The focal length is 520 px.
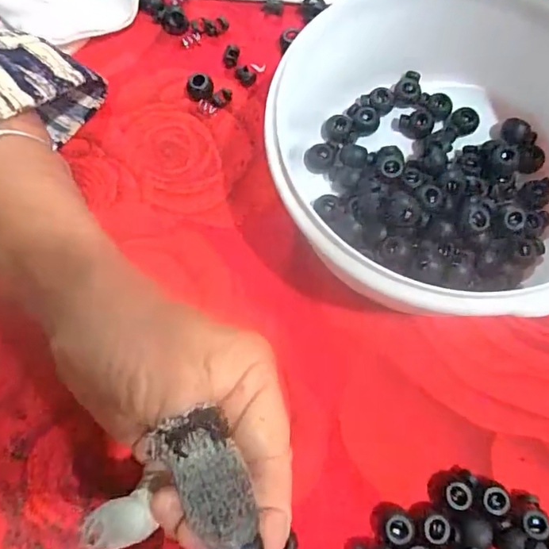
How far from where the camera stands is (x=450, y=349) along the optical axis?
0.259 metres

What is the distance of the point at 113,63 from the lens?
1.034ft

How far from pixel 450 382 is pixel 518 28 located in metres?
0.181

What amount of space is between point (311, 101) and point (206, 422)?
0.179m

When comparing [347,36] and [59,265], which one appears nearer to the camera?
[59,265]

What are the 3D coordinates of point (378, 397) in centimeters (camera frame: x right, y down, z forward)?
(5.2, 6.0, 25.9)

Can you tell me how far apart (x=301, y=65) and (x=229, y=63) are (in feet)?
0.246

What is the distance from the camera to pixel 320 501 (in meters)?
0.249

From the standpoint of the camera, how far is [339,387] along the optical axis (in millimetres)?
261

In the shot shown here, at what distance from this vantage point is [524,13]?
0.235 metres

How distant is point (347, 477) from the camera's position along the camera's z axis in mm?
251

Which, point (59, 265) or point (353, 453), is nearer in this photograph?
point (59, 265)

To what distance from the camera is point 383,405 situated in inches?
10.14

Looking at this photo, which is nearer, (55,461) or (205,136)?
(55,461)

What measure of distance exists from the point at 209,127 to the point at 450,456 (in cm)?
22.0

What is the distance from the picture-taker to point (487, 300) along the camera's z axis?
0.192m

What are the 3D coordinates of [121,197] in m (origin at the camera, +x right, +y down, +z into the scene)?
(-0.085, -0.044, 0.296)

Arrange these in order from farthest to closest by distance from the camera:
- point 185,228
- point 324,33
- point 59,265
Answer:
point 185,228 > point 324,33 > point 59,265

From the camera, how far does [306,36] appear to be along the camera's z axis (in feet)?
0.790

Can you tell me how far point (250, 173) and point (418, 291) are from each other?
0.137 metres

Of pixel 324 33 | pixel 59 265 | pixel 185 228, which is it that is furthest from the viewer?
pixel 185 228

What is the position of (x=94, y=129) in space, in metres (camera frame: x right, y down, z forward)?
(-0.103, -0.084, 0.302)

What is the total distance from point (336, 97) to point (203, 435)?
19.4 cm
